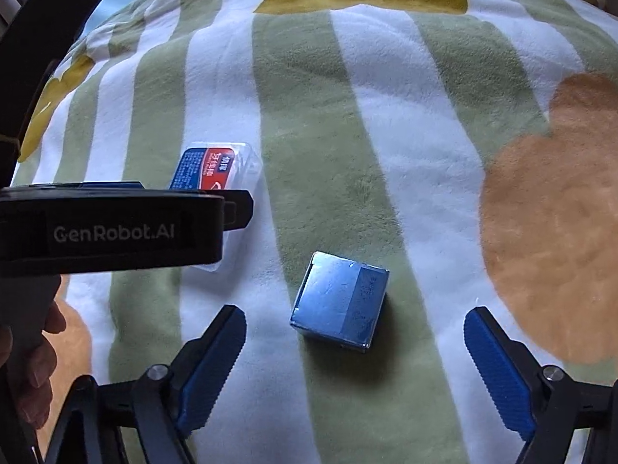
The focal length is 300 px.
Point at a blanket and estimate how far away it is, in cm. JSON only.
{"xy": [450, 90], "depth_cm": 19.4}
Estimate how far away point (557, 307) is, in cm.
13.7
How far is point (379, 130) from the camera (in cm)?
19.0
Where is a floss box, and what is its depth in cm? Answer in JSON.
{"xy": [216, 167], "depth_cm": 16.2}
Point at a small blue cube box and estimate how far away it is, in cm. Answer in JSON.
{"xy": [339, 301], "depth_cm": 13.0}
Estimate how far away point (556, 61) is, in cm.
17.8
